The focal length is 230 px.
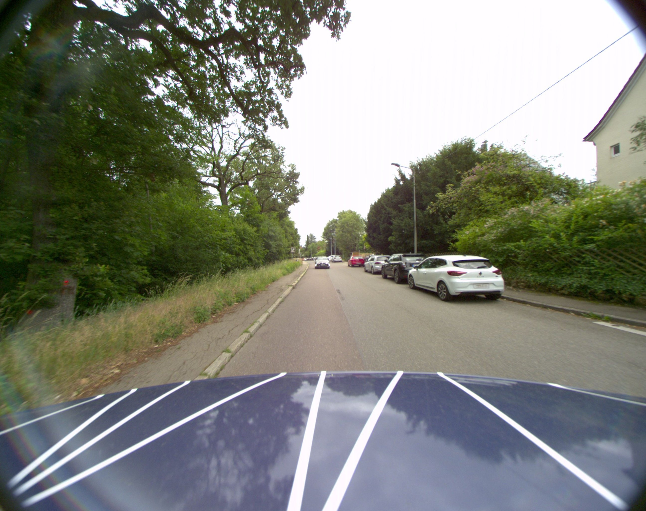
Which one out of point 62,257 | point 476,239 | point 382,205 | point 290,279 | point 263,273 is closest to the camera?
point 62,257

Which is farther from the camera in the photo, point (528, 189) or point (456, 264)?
point (528, 189)

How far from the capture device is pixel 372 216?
2340 centimetres

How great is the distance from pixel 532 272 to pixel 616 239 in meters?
2.39

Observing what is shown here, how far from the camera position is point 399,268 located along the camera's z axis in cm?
1114

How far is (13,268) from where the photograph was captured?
4820mm

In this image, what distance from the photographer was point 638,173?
11.7 meters

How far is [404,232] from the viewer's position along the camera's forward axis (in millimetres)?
18359

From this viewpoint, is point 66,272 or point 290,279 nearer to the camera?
point 66,272

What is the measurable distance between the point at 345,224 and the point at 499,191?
41.1m

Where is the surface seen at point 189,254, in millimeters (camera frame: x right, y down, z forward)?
(-6822, -156, 11441)

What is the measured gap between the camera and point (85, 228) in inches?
237

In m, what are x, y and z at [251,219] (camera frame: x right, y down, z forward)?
(-5.91, -3.10, 18.48)

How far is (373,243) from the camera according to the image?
24.7m

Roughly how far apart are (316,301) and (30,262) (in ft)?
23.8

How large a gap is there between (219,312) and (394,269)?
866cm

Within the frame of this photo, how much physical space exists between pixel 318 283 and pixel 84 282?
943 cm

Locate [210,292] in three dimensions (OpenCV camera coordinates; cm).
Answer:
(-368, 111, 733)

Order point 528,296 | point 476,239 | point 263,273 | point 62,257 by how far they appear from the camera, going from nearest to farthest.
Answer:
point 62,257 < point 528,296 < point 476,239 < point 263,273

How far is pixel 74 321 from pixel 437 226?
18196 mm

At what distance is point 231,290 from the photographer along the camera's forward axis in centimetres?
742

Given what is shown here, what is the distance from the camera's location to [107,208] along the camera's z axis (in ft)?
20.7

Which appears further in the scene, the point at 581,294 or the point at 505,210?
the point at 505,210
